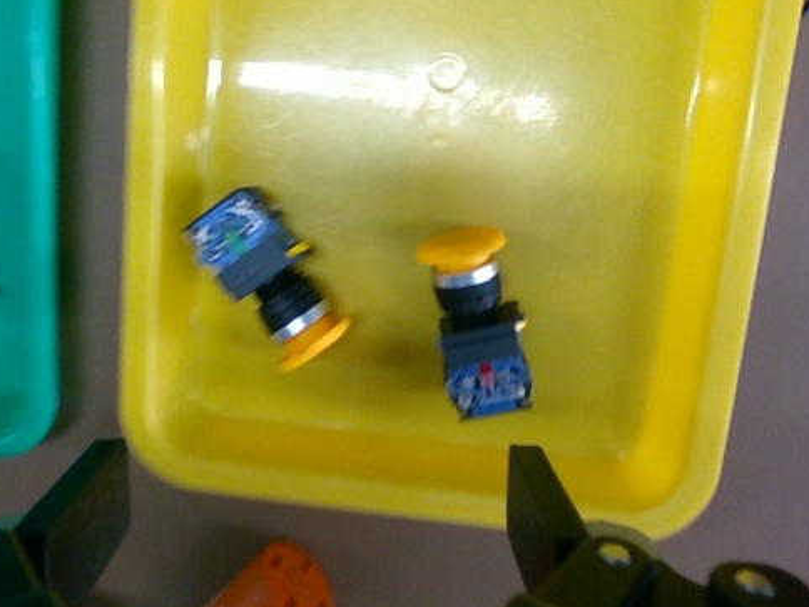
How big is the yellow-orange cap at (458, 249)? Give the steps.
Actual size ≈ 3.8 cm
Endpoints: (422, 262), (503, 235)
Size in pixels = √((503 - 422)² + (262 - 235)²) = 85 px
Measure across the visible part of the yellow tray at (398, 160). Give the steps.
Actual size ≈ 26.4 cm
Endpoints: (129, 147), (769, 179)
Size in pixels = √((769 - 129)² + (179 - 147)²) = 641 px
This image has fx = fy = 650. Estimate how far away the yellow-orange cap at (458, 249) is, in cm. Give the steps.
Distance = focal length × actual size / size in pixels = 650 × 3.8 / 85 = 29.1 cm
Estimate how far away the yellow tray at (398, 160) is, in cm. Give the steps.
Distance = focal length × actual size / size in pixels = 650 × 26.4 / 641 = 26.8 cm
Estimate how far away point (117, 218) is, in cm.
30.9
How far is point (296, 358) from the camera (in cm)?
28.6
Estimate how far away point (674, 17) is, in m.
0.275
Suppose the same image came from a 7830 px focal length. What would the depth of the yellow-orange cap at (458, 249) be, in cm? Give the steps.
Distance = focal length × actual size / size in pixels = 7830 × 3.8 / 85 = 350.0 cm
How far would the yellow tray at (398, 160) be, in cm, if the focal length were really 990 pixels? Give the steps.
Distance = focal length × actual size / size in pixels = 990 × 26.4 / 641 = 40.8 cm
